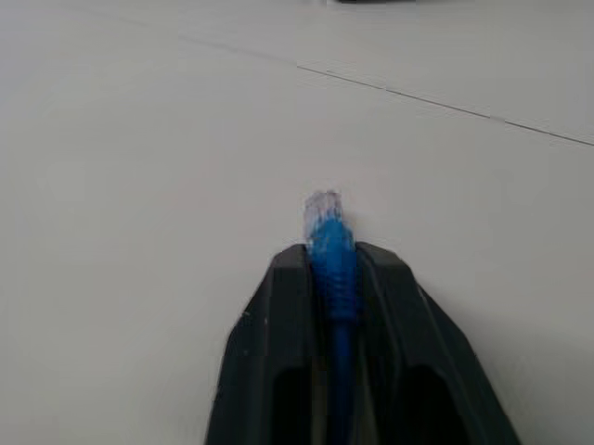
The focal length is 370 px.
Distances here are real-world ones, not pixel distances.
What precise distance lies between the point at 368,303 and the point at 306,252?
2.2cm

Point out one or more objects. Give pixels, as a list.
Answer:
- blue Ethernet cable [333,278]

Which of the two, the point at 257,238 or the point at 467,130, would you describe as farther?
the point at 467,130

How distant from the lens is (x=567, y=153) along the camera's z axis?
5.75 inches

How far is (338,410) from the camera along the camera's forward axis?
73mm

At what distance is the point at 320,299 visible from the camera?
0.269 ft

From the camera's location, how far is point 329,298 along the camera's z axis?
81 mm

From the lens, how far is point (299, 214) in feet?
0.407

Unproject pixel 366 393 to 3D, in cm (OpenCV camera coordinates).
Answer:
(1.5, 3.6, 7.7)

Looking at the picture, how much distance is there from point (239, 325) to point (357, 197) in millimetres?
74

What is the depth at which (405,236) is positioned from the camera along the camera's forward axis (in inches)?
4.61

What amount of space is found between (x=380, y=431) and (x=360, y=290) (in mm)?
29

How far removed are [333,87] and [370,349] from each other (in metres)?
0.147

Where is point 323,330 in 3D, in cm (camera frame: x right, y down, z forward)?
(0.7, 2.3, 8.1)

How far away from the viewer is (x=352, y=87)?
7.23 inches

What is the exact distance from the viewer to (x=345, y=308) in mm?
79
